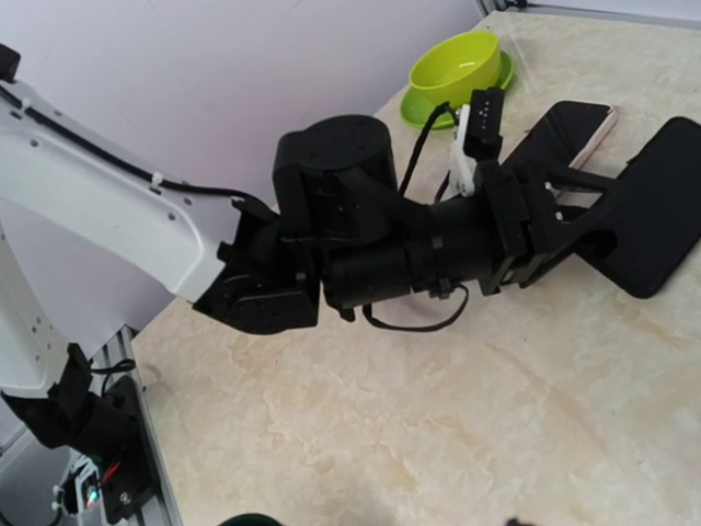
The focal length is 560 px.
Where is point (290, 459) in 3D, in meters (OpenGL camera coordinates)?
(-0.045, -0.161, -0.444)

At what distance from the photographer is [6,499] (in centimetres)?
64.2

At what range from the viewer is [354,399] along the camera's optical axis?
45.0 centimetres

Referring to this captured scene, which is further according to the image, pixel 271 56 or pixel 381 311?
pixel 271 56

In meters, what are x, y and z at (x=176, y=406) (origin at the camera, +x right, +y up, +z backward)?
(-0.180, -0.152, -0.573)

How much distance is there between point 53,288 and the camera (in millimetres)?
696

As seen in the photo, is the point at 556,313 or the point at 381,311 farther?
the point at 381,311

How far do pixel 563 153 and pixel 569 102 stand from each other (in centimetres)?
7.9

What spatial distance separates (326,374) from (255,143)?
38.4 centimetres

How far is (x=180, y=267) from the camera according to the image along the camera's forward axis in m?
0.342

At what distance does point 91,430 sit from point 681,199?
1.876ft

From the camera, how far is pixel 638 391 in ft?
1.062

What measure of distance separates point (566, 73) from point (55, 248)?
2.152 ft

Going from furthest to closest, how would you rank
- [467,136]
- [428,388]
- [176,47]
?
[176,47] → [428,388] → [467,136]

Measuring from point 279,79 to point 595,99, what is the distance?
1.323ft

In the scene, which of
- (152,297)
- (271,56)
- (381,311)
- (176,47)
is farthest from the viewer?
(152,297)

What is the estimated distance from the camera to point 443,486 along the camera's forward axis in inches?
14.08

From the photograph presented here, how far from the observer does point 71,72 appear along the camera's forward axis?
1.976 ft

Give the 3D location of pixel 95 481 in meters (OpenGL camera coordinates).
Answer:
(-0.278, -0.243, -0.568)

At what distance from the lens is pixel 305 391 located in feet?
1.593

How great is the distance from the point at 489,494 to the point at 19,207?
61.6 centimetres

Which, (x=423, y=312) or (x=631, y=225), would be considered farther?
(x=423, y=312)

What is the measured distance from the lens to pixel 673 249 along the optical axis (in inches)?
14.14
